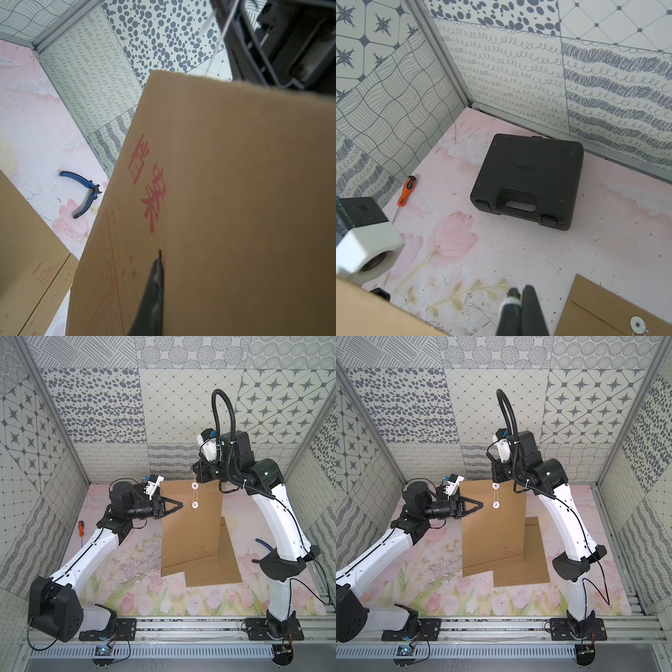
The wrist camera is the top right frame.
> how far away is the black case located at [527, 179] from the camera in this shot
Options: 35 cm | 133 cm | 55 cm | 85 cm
55 cm
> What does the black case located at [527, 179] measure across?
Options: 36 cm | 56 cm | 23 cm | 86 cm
23 cm
